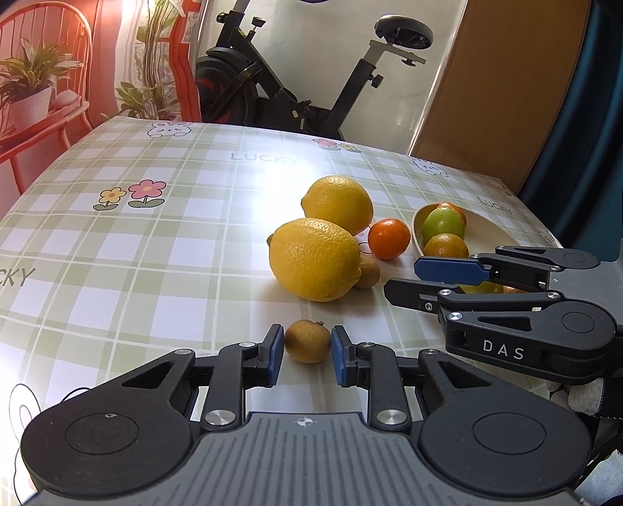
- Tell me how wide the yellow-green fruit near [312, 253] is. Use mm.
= 59
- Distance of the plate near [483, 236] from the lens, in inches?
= 12.5
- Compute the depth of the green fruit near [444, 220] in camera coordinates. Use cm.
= 25.7
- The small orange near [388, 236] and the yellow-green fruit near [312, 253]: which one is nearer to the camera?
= yellow-green fruit
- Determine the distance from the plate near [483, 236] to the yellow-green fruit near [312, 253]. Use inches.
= 10.3
